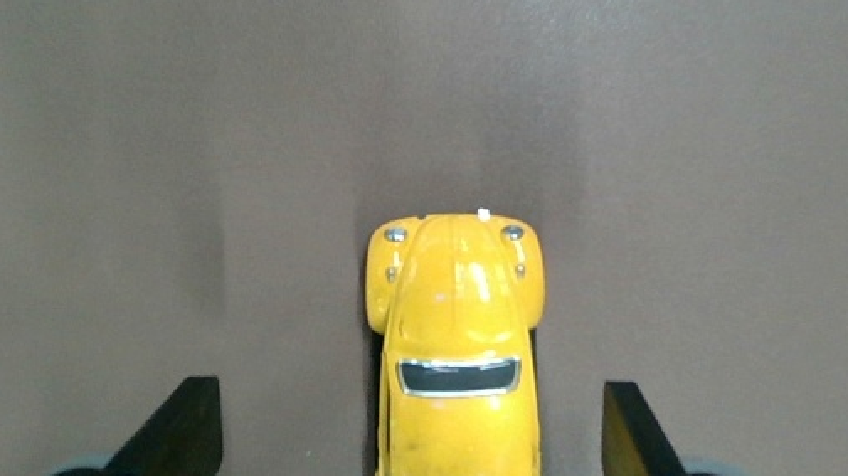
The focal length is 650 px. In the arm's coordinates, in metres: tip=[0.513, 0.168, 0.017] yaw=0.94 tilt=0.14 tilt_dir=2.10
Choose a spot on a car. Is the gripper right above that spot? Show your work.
Car: at (456, 407)
Going straight down, the gripper lands at: (417, 394)
Gap right in the image ≈ 0.009 m
Gap up in the image ≈ 0.003 m
Image right, in the arm's axes = (cos(yaw), sin(yaw)) = (cos(0.94), sin(0.94)) = (0.590, 0.808)
Image up, in the arm's axes = (-sin(yaw), cos(yaw)) = (-0.808, 0.590)
Move = gap right × image right + gap up × image up = 0.009 × (0.590, 0.808) + 0.003 × (-0.808, 0.590) = (0.003, 0.009) m
New position = tip + move = (0.513, 0.168) + (0.003, 0.009) = (0.516, 0.177) m
Distance to move = √(0.003² + 0.009²) = 0.009 m
Lined up (within 0.02 m)? 0.009 < 0.02, so yes
